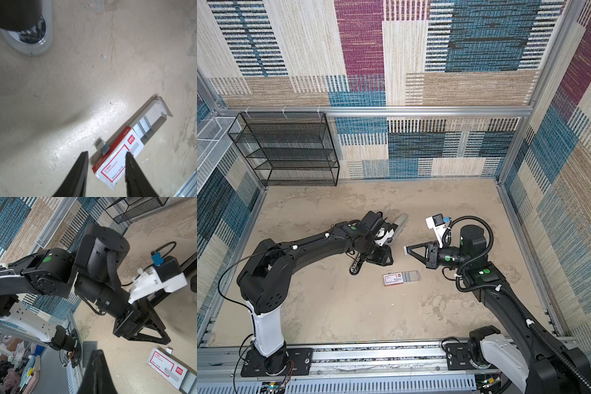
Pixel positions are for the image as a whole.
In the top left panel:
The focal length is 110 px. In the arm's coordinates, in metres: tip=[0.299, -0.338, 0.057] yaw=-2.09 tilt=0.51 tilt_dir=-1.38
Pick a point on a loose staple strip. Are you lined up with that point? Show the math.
Loose staple strip: at (102, 147)
Going straight down, the gripper lands at: (90, 134)
Error right in the image ~ 0.015 m
Error up in the image ~ -0.019 m
Image right, in the arm's axes = (cos(yaw), sin(yaw)) = (cos(-2.09), sin(-2.09)) = (-0.496, -0.868)
Image up, in the arm's axes = (-sin(yaw), cos(yaw)) = (0.868, -0.496)
Move = error right * image right + error up * image up = 0.015 * (-0.496, -0.868) + (-0.019) * (0.868, -0.496) = (-0.024, -0.004) m
Target = tip + move = (0.299, -0.338) + (-0.024, -0.004) = (0.275, -0.342) m
Length of the move = sqrt((-0.024)**2 + (-0.004)**2) = 0.024 m
Lined up (within 0.02 m)? 0.024 >= 0.02, so no
